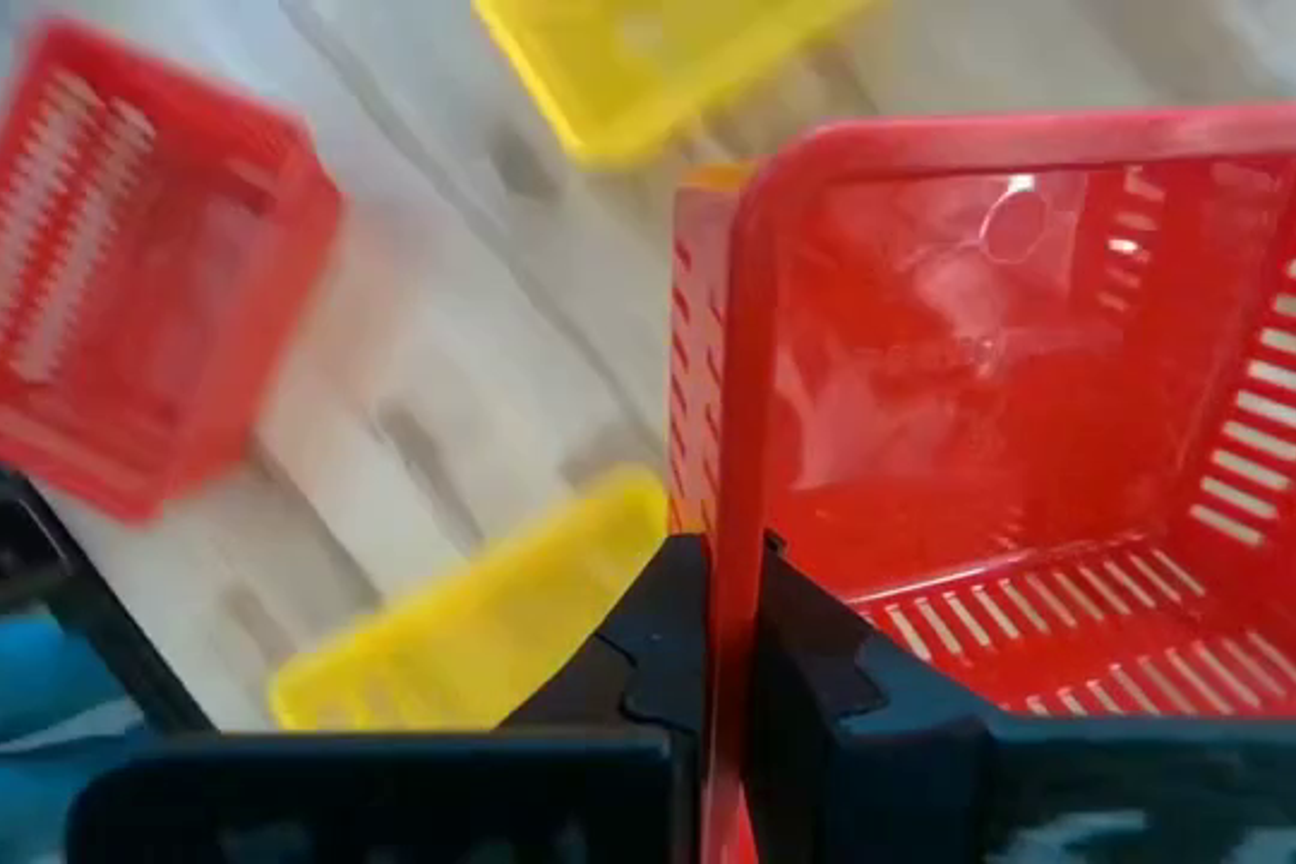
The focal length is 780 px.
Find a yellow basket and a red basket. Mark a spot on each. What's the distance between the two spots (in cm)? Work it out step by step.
Yellow basket: at (445, 661), depth ≈ 31.1 cm
Red basket: at (135, 255), depth ≈ 32.9 cm
Offset across the image ≈ 21.7 cm
Depth offset = 32.9 - 31.1 = 1.8 cm
Straight-line distance = √(offset across the image² + depth offset²) = √(21.7² + 1.8²) = 21.8 cm
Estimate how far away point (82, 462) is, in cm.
28.2
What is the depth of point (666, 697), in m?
0.062
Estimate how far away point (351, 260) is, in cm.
32.1
